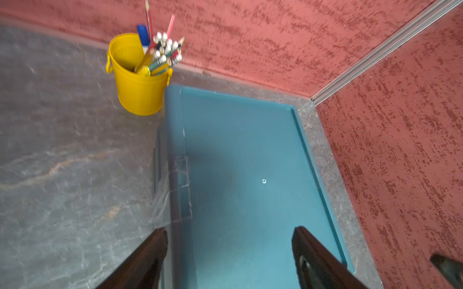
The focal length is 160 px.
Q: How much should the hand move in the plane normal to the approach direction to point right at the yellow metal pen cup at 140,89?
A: Move the gripper 16.3 cm left and 3.6 cm up.
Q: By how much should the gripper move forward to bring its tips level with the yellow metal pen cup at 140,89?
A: Approx. 24.6 cm.
